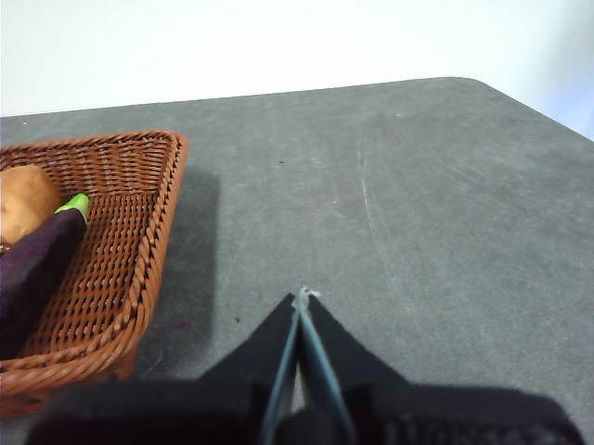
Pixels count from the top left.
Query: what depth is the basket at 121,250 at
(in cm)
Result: roughly 34.1 cm
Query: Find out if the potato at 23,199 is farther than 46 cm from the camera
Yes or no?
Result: no
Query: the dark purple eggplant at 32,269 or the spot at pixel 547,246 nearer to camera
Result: the dark purple eggplant at 32,269
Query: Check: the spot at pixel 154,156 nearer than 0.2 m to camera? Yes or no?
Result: no
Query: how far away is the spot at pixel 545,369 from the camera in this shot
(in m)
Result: roughly 0.248 m
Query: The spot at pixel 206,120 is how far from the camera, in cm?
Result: roughly 62.3 cm
